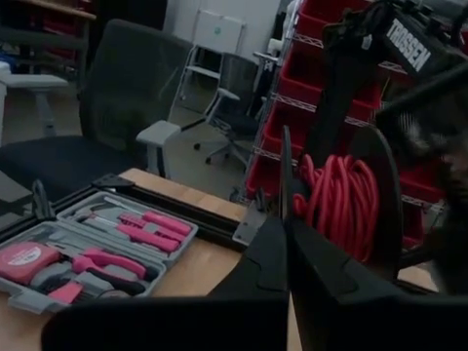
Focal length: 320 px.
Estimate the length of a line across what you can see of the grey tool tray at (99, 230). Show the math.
Actual size ~ 20.7 cm
Opposite edges: (74, 205), (186, 247)
Size in the image = sqrt((186 - 74)**2 + (247 - 205)**2) = 120 px
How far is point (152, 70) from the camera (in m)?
1.41
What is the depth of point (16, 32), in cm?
284.9
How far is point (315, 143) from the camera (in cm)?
48.8
